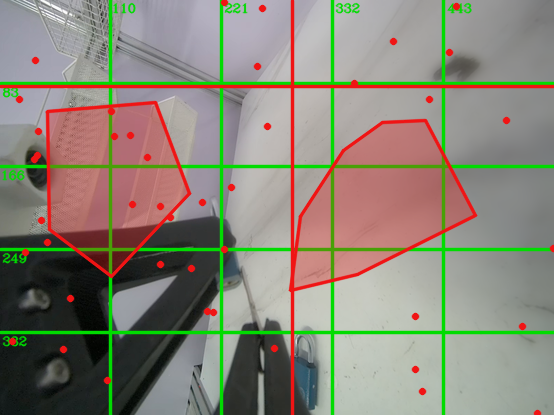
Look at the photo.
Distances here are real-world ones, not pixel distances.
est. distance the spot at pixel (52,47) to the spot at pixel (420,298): 79cm
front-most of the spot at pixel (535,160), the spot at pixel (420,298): the spot at pixel (535,160)
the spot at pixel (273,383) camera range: 6cm
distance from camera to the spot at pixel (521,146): 15cm
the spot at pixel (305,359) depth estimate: 27cm
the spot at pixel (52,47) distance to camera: 48cm
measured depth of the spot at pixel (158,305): 8cm
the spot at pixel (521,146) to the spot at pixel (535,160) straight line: 1cm
